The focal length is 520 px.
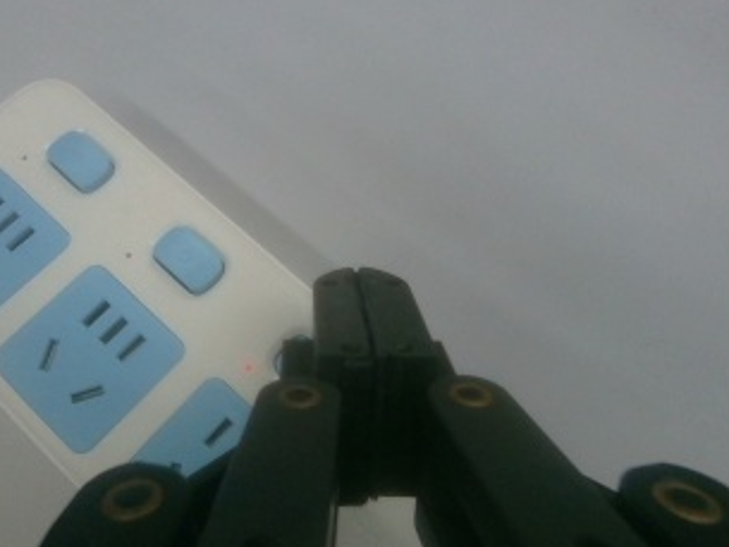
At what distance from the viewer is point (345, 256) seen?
0.167 meters

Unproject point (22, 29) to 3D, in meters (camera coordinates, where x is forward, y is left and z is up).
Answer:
(0.177, 0.125, 0.090)

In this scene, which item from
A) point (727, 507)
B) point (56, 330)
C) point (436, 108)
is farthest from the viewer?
point (436, 108)

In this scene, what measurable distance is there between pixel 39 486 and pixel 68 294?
56 mm

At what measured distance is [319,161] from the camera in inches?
6.95

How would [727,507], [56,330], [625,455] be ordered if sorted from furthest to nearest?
[625,455] → [56,330] → [727,507]

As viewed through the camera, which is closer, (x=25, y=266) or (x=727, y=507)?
(x=727, y=507)

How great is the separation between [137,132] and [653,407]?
18.7 cm

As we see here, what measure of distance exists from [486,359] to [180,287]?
3.67 inches

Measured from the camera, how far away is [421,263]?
0.556ft

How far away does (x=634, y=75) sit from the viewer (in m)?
0.207

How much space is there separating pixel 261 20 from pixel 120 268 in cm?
11.8

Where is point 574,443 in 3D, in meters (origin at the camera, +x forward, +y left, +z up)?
(0.158, -0.061, -0.050)

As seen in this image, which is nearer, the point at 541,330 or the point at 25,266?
the point at 25,266

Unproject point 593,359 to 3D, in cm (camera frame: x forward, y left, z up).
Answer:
(16.8, -7.0, -2.7)

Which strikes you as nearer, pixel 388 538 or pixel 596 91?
pixel 388 538

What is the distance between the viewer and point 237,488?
0.180 ft

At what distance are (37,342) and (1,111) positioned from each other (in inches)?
2.74

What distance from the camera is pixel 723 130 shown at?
0.668 feet

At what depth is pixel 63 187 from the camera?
130 millimetres

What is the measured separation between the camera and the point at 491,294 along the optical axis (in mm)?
170

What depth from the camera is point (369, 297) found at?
0.102 metres

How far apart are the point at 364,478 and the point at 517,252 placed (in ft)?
0.371
